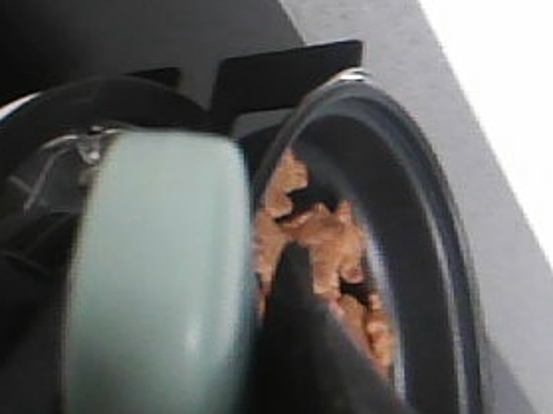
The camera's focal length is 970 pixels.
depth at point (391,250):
0.28 m.
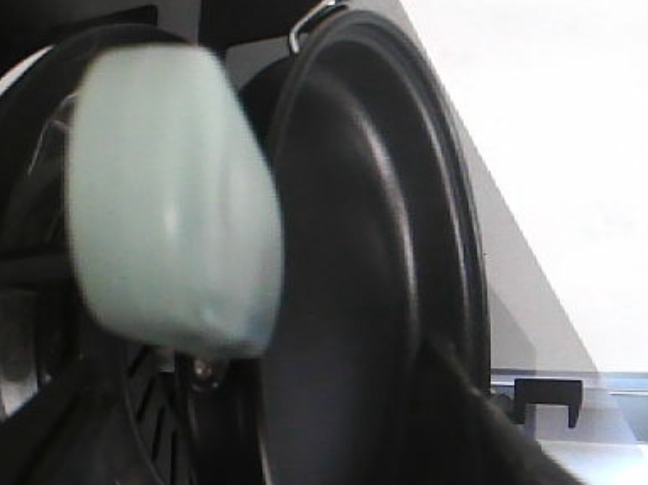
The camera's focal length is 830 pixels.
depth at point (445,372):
0.12 m.
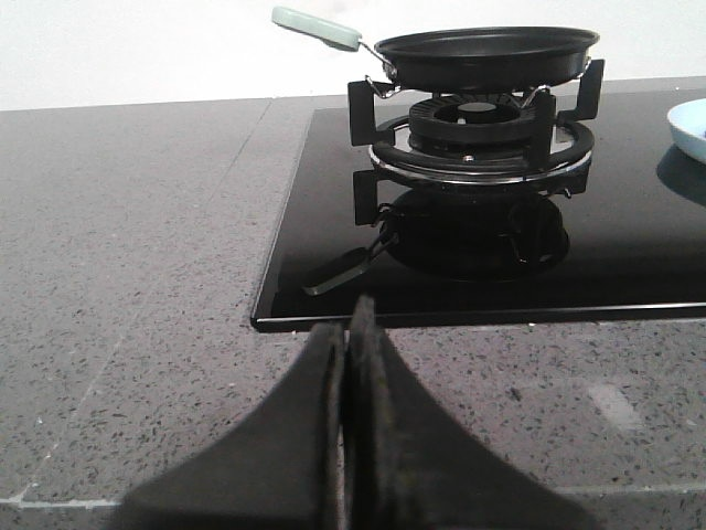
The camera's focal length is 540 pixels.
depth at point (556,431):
0.19 m.
